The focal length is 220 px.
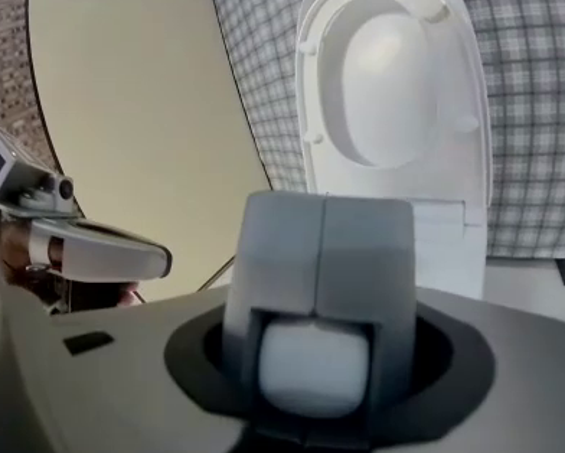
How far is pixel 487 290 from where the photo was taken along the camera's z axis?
53.8 cm

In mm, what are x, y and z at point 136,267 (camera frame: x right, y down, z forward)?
(-97, 31, 141)

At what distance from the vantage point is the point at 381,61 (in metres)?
0.30

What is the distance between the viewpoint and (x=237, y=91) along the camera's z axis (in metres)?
1.02

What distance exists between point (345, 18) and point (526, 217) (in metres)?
0.75

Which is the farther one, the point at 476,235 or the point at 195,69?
the point at 195,69

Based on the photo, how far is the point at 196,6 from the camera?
716 millimetres

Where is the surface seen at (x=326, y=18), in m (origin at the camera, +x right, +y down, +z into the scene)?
(0.064, -0.378, 0.277)

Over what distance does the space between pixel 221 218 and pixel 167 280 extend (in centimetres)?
37.8

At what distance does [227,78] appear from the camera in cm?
96.0

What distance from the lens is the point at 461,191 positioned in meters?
0.29

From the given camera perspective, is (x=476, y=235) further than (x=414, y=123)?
No

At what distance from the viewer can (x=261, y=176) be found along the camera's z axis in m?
1.26

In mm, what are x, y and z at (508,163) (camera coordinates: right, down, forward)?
(598, -133, 373)

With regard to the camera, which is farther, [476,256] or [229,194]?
[229,194]

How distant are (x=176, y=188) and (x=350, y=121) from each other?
806 mm

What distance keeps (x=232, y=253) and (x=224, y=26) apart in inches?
46.39

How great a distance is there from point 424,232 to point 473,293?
133 millimetres

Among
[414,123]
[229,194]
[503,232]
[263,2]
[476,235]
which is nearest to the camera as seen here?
[476,235]

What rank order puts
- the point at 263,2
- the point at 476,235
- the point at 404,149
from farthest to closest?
the point at 263,2 → the point at 404,149 → the point at 476,235

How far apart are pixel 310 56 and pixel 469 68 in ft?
0.97

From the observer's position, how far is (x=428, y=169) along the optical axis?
0.30 meters

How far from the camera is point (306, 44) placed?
12.75 inches
